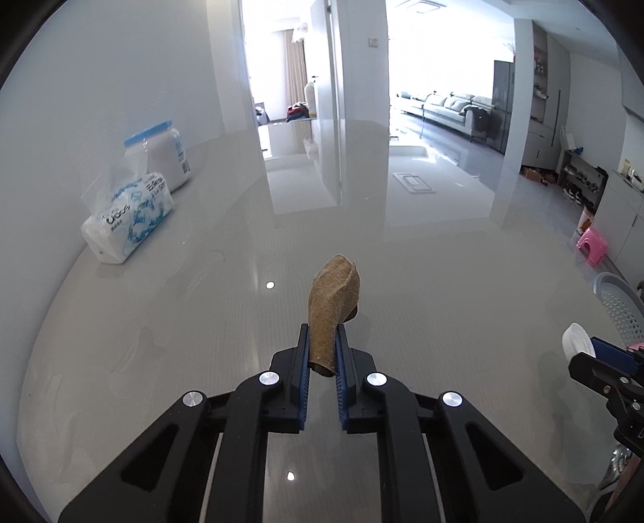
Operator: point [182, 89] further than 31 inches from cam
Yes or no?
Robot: yes
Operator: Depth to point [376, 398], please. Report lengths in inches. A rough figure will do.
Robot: 3 inches
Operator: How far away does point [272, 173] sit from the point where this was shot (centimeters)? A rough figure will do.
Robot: 47 centimeters
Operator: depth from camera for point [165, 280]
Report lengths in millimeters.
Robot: 263 millimeters
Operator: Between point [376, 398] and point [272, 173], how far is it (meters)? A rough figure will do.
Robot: 0.48 meters
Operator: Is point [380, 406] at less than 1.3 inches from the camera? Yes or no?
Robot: no
